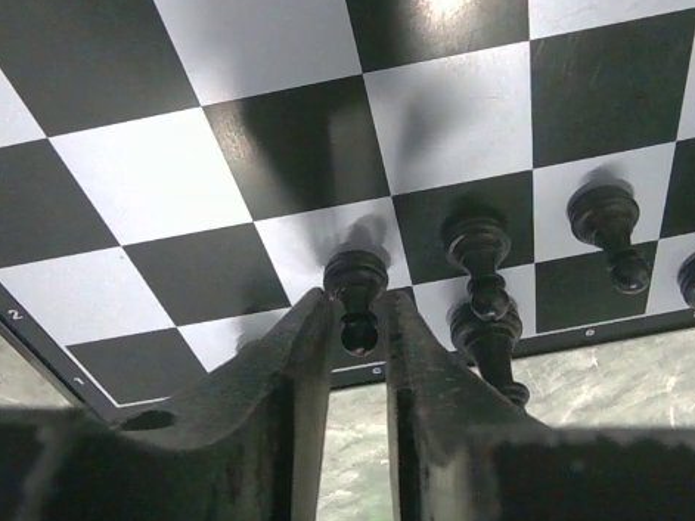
### Is the separation between the board seen at (167, 78) and the tool tip below 0.1 metres? Answer yes or no.
yes

### Quick check: fingertips to the black pawn seen at (601, 211), along the approach axis, how far? (in meters) Digits only.
0.012

### My fingers vs the black pawn seen at (601, 211): how far apart, left to right? (in meters)
0.055 to the right

